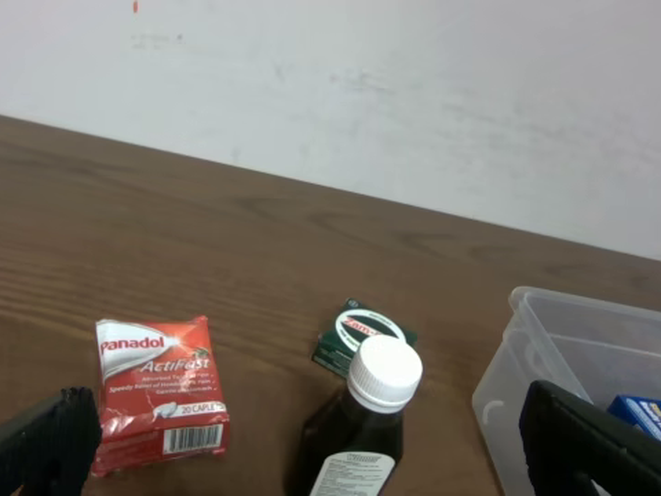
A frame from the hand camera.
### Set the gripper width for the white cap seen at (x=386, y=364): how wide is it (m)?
Around 0.029 m.

